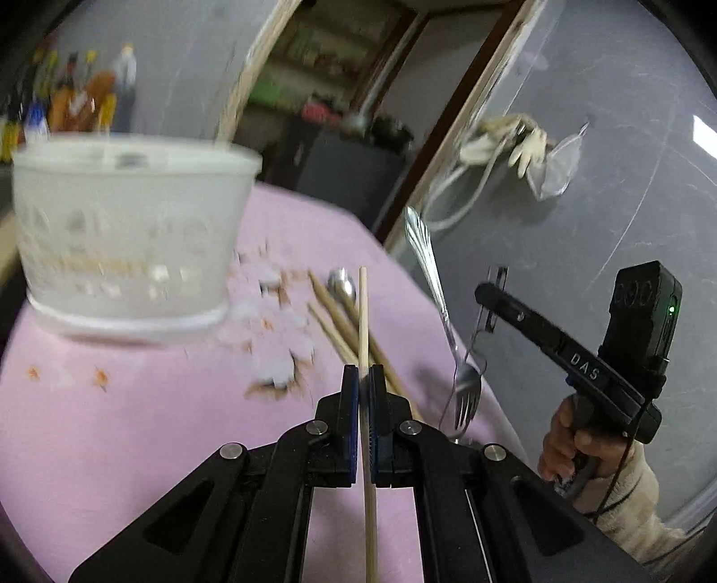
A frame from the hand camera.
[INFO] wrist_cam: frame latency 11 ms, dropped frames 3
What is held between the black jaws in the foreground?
a thin wooden stick
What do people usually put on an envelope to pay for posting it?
a postage stamp
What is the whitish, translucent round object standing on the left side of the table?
It is a plastic tub or basket.
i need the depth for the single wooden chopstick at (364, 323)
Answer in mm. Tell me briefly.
Measured from the camera, the single wooden chopstick at (364, 323) is 136 mm away.
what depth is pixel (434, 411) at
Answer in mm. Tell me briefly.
The range from the camera to pixel (434, 411) is 235 mm.
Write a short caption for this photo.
Gripper tools at work over a pink table
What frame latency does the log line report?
The log line reports a frame latency of 11 ms.
